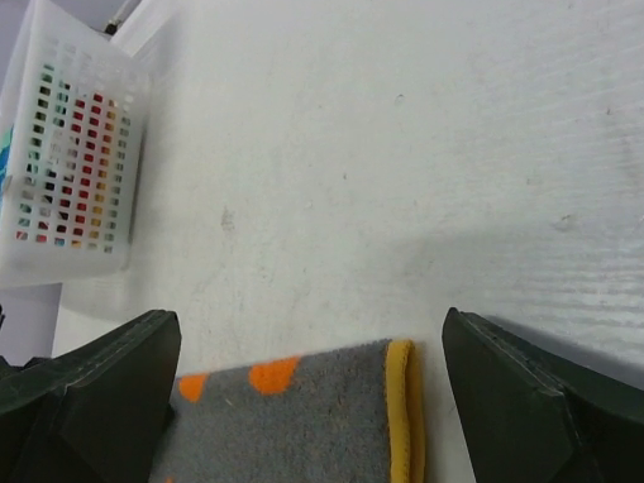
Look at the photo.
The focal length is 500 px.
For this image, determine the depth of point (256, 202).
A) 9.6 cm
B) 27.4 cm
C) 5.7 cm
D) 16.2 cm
B)
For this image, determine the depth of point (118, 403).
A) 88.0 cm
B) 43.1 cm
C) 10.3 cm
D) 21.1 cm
C)
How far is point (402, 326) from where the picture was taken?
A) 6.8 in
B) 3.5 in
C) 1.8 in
A)
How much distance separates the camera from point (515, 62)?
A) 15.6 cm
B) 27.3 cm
A)
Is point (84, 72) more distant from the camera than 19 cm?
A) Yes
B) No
A)
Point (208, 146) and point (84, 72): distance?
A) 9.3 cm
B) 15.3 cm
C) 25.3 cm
B)
